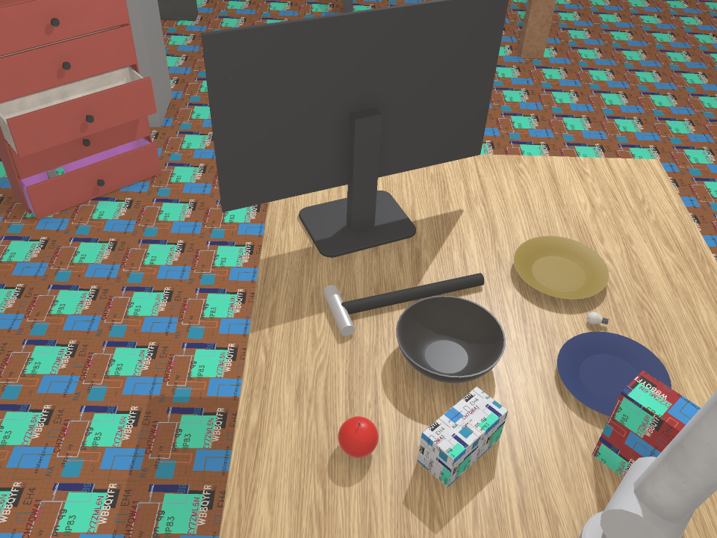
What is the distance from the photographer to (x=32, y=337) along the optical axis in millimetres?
2203

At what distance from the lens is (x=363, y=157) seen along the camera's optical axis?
4.506ft

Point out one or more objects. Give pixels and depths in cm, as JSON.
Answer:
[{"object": "hammer", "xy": [392, 298], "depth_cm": 133.1}, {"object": "box", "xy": [642, 423], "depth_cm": 100.8}]

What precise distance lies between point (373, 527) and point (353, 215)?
25.94 inches

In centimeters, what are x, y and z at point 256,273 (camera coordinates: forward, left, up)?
(245.4, 35.5, -1.7)

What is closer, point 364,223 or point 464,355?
point 464,355

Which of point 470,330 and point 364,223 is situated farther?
point 364,223

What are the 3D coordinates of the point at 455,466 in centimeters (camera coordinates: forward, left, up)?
(104.0, -14.4, -29.2)

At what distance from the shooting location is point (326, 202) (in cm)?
156.1

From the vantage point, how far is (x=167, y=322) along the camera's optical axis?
89.40 inches

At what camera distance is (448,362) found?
124.4 centimetres

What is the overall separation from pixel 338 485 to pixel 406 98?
0.73m

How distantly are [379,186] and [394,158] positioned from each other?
19.3 cm

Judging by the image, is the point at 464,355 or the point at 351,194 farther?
the point at 351,194

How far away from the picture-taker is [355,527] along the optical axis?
101.5 centimetres

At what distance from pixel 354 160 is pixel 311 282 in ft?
0.83

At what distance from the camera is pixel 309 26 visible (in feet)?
3.87

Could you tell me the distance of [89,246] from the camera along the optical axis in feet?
8.28
